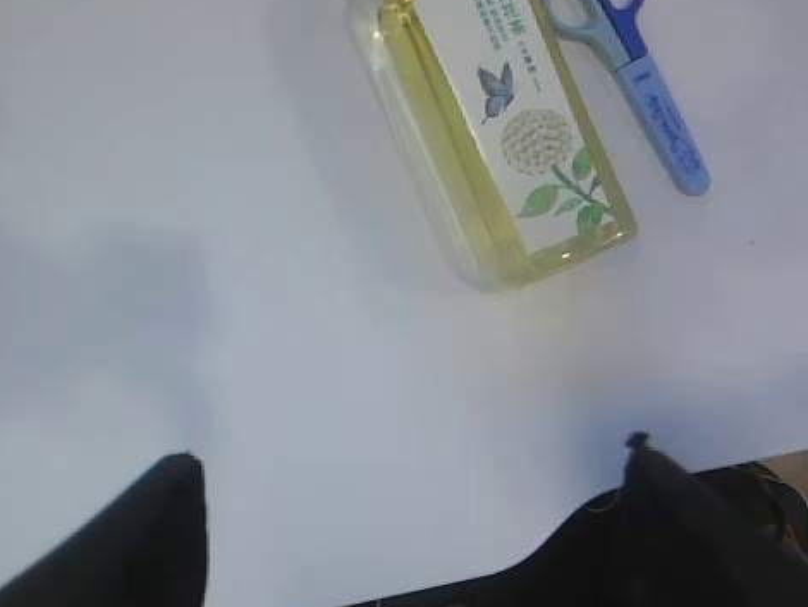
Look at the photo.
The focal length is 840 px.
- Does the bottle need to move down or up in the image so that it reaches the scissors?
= up
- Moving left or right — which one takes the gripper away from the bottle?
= left
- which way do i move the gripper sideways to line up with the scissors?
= right
